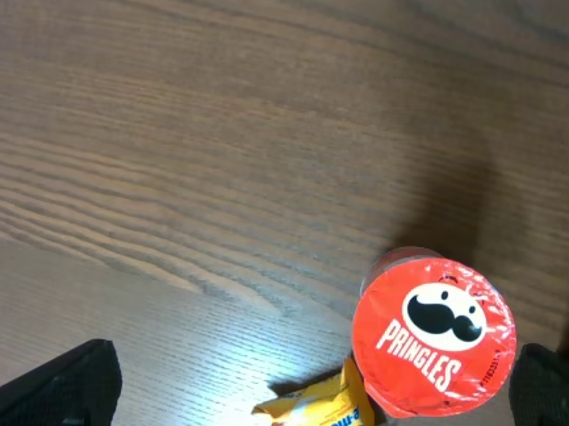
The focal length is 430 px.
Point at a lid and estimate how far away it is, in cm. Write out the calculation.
Location: (432, 320)
Edge pixels: (352, 339), (514, 334)
Size in pixels = √((514 − 352)² + (339 − 334)²) = 162 px
Physical size ≈ 6.9 cm
Depth = focal length × physical size ÷ size in pixels = 430 × 6.9 ÷ 162 = 18.3 cm
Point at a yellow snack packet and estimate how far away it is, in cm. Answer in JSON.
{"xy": [322, 416], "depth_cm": 26.3}
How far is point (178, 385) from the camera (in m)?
0.307
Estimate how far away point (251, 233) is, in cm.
30.3
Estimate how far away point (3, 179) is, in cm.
33.4
